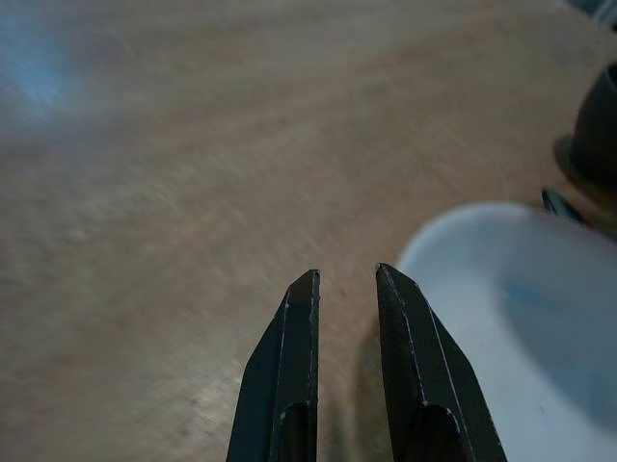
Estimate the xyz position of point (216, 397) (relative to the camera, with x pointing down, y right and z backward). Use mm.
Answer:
(69, -39, -156)

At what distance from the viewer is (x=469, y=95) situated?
339 millimetres

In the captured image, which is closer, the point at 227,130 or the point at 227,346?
the point at 227,346

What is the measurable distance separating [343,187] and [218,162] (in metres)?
0.076

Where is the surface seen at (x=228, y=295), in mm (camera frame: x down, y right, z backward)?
(33, -39, -184)

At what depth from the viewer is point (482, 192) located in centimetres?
26.6

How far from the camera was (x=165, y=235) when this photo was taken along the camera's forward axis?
0.197 meters

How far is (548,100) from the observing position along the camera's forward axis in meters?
0.363

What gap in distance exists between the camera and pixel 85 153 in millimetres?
218

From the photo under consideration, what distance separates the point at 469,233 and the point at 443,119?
163 millimetres

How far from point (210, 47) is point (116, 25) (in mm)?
70

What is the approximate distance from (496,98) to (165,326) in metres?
0.323

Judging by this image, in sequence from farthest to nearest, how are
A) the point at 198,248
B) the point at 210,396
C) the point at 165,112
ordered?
1. the point at 165,112
2. the point at 198,248
3. the point at 210,396

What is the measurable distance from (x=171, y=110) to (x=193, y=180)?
2.46 inches

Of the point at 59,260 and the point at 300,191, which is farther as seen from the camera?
the point at 300,191

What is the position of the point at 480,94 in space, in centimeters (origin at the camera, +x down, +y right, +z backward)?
(-11.2, 14.4, -34.4)

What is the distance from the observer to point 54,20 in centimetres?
28.5

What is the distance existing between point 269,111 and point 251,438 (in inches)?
9.44

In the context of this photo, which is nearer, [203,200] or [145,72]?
[203,200]

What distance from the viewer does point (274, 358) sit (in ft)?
0.244

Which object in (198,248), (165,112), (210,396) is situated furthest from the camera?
(165,112)

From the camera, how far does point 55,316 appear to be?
0.539ft

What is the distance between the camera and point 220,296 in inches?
7.21
